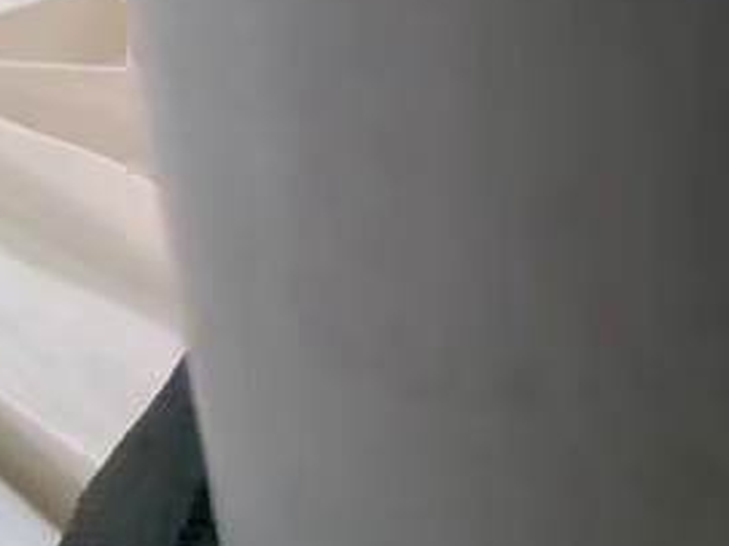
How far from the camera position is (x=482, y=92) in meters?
0.048

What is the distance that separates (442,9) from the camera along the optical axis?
0.154ft

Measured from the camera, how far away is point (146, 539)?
68mm

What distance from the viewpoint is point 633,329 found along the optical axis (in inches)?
2.05

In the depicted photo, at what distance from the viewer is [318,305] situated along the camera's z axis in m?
0.057

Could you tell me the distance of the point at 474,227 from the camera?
5.2cm

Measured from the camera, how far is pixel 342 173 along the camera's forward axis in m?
0.053

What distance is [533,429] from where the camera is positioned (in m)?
0.056

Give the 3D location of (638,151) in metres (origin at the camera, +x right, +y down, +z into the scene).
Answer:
(0.012, -0.005, 0.048)

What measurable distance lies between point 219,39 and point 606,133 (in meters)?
0.020

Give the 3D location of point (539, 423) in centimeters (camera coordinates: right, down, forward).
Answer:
(0.9, 0.7, 5.6)

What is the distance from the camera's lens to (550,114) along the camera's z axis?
0.157ft

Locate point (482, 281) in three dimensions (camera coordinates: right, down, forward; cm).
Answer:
(0.6, 0.0, 5.3)
